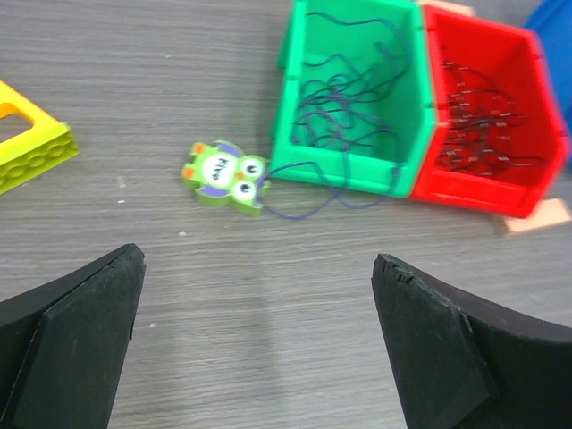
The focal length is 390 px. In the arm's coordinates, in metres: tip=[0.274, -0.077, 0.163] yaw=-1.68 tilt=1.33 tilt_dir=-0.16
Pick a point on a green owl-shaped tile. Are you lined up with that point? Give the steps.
Green owl-shaped tile: at (224, 173)
Where the gripper would land, going straight down: (223, 328)
Offset right in the picture ≈ -0.006 m
Offset up in the picture ≈ 0.119 m
Picture right, in the arm's axes = (cos(yaw), sin(yaw)) = (cos(-1.68), sin(-1.68)) = (-0.109, -0.994)
Picture up, in the arm's axes = (-sin(yaw), cos(yaw)) = (0.994, -0.109)
Move = offset right * picture right + offset up * picture up = -0.006 * (-0.109, -0.994) + 0.119 * (0.994, -0.109) = (0.119, -0.007) m
Target = tip + move = (0.274, -0.077) + (0.119, -0.007) = (0.393, -0.084) m
Distance to move = sqrt(0.119^2 + (-0.007)^2) = 0.119 m
Lined up (within 0.02 m)? 0.119 >= 0.02, so no
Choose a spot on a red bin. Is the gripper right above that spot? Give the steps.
Red bin: at (495, 49)
Where the gripper would land, going straight down: (223, 328)
Offset right in the picture ≈ 0.257 m
Offset up in the picture ≈ 0.271 m
Picture right, in the arm's axes = (cos(yaw), sin(yaw)) = (cos(-1.68), sin(-1.68)) = (-0.109, -0.994)
Picture up, in the arm's axes = (-sin(yaw), cos(yaw)) = (0.994, -0.109)
Move = offset right * picture right + offset up * picture up = 0.257 * (-0.109, -0.994) + 0.271 * (0.994, -0.109) = (0.241, -0.285) m
Target = tip + move = (0.274, -0.077) + (0.241, -0.285) = (0.515, -0.362) m
Distance to move = sqrt(0.241^2 + (-0.285)^2) = 0.373 m
Lined up (within 0.02 m)? 0.373 >= 0.02, so no
